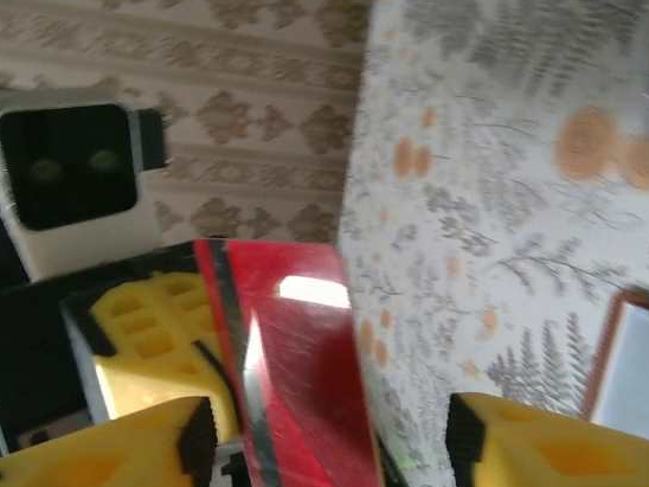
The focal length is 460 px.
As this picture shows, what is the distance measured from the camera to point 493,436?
0.071 meters

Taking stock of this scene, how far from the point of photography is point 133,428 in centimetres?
7.5

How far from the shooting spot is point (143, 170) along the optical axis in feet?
0.557

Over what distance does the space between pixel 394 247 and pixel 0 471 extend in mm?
414

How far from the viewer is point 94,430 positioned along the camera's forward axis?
0.244 feet

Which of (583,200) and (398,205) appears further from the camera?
(398,205)

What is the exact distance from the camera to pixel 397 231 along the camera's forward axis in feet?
1.505

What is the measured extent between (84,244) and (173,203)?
0.474 meters

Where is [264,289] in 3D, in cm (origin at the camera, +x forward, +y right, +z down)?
(9.1, -1.2, 0.9)

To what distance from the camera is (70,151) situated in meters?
0.150

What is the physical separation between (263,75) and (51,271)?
488 millimetres

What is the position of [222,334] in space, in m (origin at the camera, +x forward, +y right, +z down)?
(0.110, -0.024, 0.022)

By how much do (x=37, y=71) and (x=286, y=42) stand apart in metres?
0.293

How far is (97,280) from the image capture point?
167mm

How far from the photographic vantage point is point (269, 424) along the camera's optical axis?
10.3 cm

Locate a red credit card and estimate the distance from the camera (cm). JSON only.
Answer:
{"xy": [300, 395], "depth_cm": 9.4}

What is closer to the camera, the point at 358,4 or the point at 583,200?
the point at 583,200

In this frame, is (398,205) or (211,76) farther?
(211,76)
